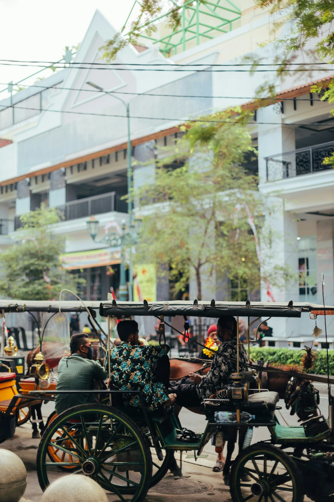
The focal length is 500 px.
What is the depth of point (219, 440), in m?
5.680
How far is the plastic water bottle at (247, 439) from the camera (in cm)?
625.4
